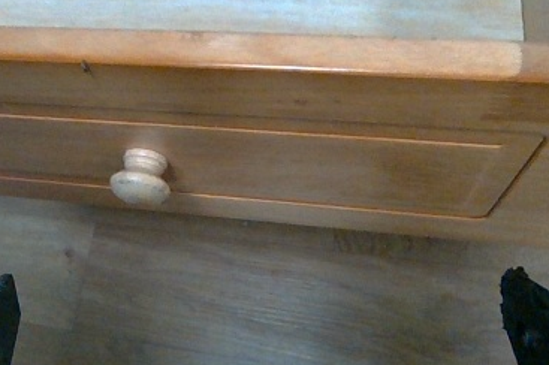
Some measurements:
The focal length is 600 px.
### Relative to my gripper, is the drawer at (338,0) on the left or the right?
Right.

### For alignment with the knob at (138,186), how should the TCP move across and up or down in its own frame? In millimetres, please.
Left: 33 millimetres, then down: 58 millimetres.

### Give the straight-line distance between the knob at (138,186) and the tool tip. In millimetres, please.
About 140 millimetres.

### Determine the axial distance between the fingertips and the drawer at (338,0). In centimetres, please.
About 23.6 centimetres.

